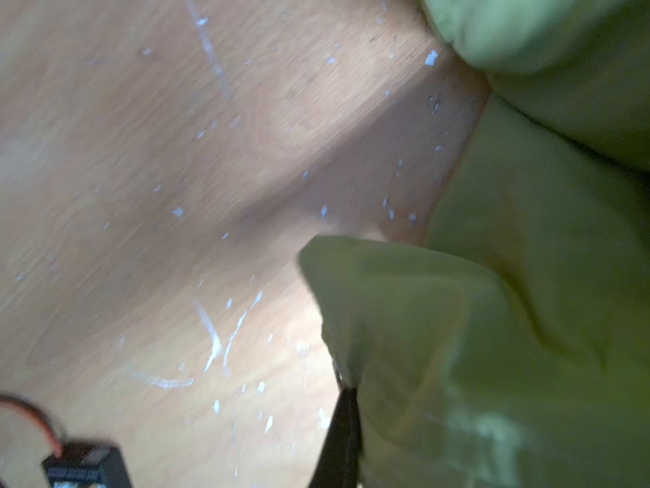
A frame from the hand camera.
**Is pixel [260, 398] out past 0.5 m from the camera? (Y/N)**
N

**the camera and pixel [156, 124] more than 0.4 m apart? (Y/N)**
N

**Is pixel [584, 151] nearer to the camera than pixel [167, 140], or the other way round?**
Pixel [584, 151] is nearer the lens.

